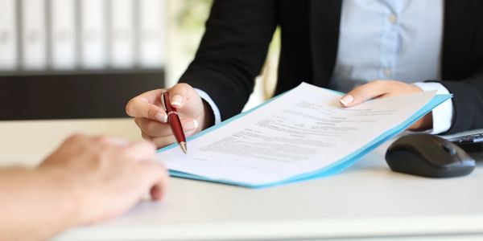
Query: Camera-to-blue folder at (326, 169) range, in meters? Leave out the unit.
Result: 1.24
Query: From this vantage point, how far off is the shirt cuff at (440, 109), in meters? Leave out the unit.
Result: 1.51
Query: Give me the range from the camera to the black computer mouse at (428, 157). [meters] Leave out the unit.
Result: 1.23
